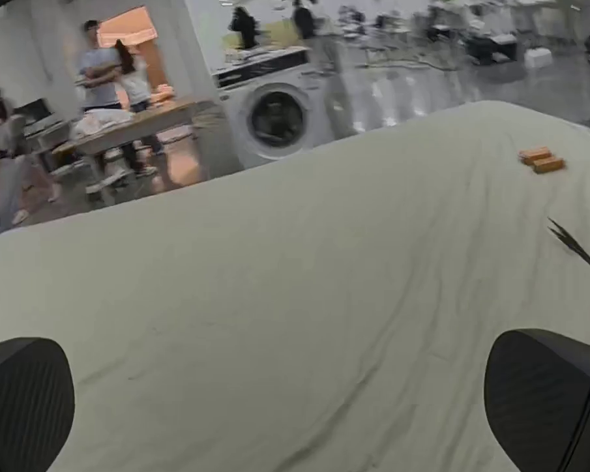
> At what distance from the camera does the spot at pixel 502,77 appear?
3.463m.
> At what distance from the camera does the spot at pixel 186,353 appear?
0.522m.
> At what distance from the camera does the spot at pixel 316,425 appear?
0.380m.
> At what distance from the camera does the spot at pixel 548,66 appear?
3.338m.
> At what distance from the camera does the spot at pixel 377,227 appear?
0.682m.
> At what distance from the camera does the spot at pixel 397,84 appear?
4.420m.
